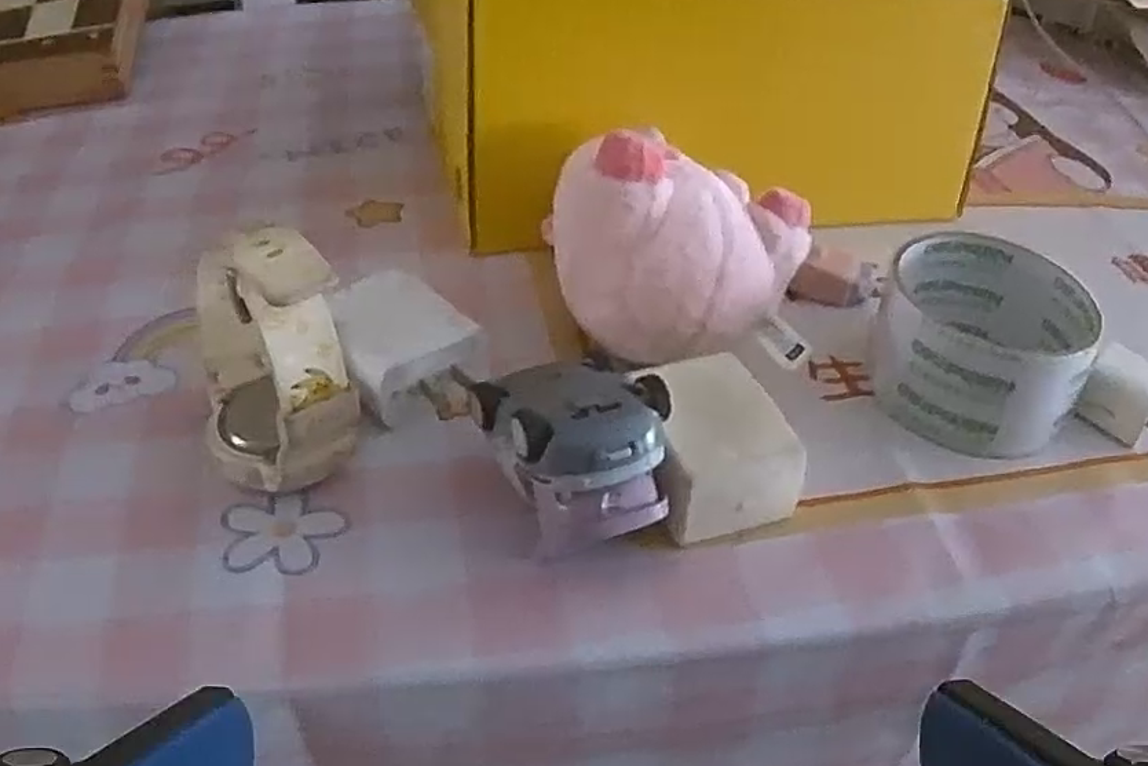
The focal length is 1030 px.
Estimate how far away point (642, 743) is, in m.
0.299
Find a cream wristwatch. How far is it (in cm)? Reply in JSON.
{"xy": [284, 405], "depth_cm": 27.3}
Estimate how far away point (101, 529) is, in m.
0.295
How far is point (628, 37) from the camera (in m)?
0.371
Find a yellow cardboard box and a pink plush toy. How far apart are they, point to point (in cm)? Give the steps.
Yellow cardboard box: at (796, 44), depth: about 38.9 cm
Pink plush toy: at (666, 262), depth: about 32.2 cm
Gap in the image plane: about 12.0 cm
Depth gap = 38.9 - 32.2 = 6.7 cm
Distance = sqrt(gap in the image plane^2 + depth gap^2) = sqrt(12.0^2 + 6.7^2) = 13.7 cm
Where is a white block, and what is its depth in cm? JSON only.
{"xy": [735, 460], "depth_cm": 29.3}
